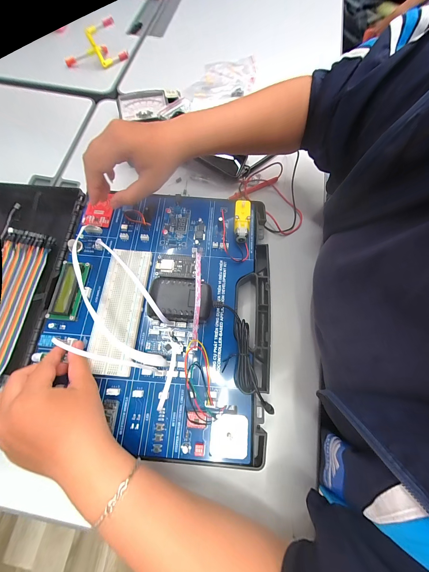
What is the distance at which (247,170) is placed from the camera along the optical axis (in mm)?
403

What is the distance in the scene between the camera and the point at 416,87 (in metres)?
0.172

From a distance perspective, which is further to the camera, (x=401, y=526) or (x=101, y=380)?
(x=101, y=380)

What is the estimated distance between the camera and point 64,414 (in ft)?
0.626

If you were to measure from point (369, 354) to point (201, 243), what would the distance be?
0.241m

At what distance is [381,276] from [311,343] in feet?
0.538

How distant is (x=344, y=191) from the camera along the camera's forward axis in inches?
8.72

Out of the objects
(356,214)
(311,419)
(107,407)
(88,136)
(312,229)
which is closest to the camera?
(356,214)

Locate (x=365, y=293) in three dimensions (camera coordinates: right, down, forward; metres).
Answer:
(0.144, 0.007, 0.207)

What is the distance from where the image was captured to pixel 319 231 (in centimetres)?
37.6

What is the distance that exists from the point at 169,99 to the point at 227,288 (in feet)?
1.294

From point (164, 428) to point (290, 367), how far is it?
7.16 inches

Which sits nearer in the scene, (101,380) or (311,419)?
(101,380)

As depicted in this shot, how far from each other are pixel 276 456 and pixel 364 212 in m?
0.301

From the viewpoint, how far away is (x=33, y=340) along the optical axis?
269 millimetres

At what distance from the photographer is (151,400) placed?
0.259 metres

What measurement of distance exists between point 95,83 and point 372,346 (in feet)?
2.526

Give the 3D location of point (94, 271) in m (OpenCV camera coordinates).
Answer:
(-0.169, -0.020, 0.307)

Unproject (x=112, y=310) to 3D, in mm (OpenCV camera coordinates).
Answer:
(-131, 31, 280)

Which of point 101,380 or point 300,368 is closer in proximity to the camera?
point 101,380

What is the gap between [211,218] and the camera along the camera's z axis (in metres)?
0.343

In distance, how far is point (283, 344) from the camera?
0.325 metres

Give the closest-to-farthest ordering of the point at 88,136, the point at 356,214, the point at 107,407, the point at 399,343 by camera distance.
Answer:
the point at 399,343, the point at 356,214, the point at 107,407, the point at 88,136
